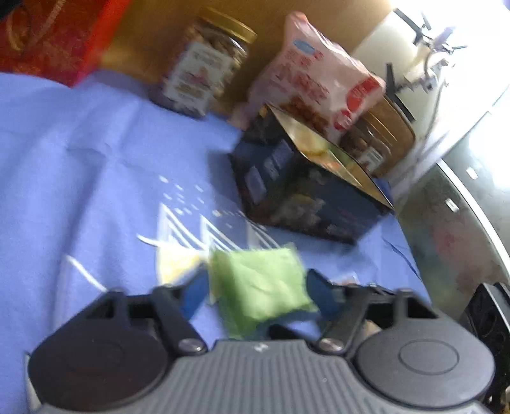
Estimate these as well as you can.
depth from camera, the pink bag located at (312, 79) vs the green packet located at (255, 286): farther
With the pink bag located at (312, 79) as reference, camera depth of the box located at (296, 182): closer.
